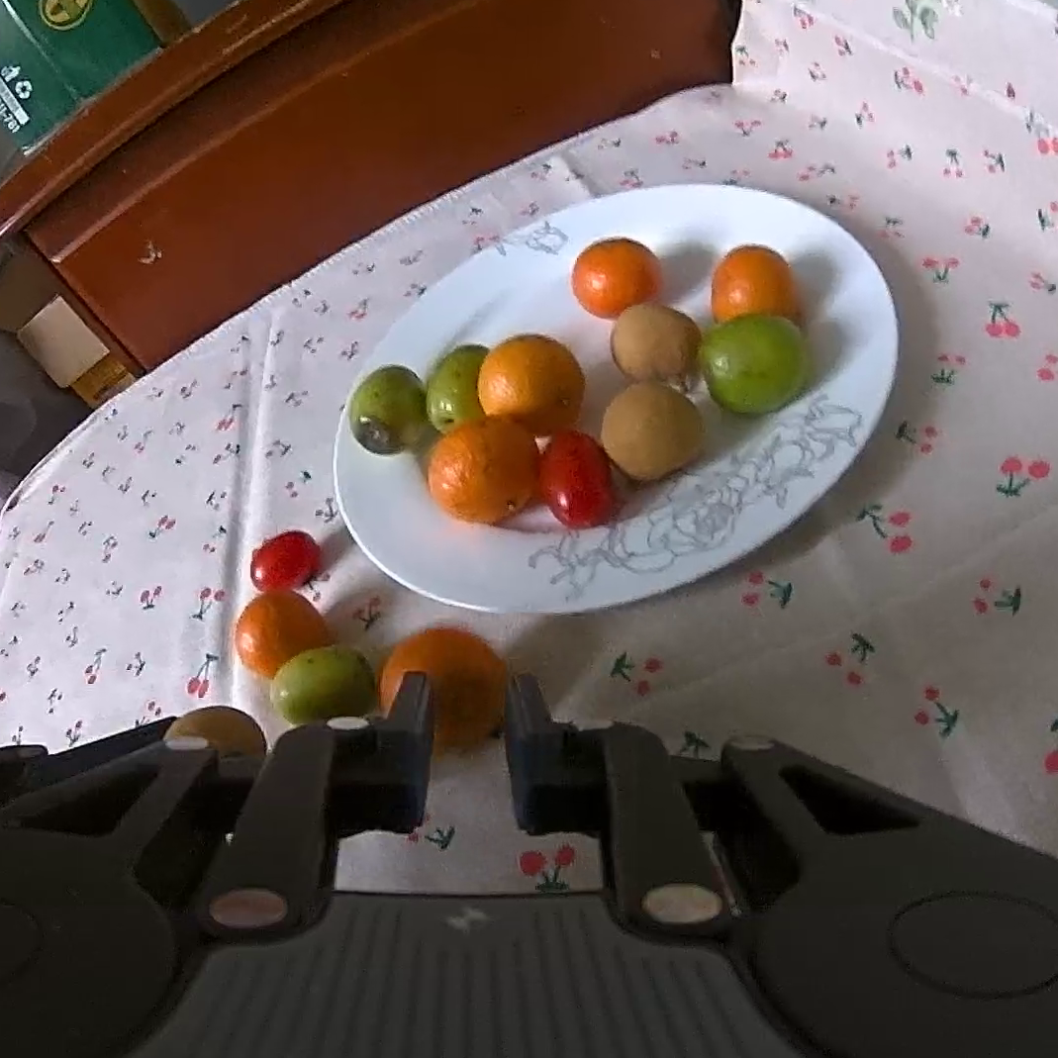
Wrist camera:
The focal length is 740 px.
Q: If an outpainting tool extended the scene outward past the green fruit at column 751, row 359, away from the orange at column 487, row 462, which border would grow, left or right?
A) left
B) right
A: B
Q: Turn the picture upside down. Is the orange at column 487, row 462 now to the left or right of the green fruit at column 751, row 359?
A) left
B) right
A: B
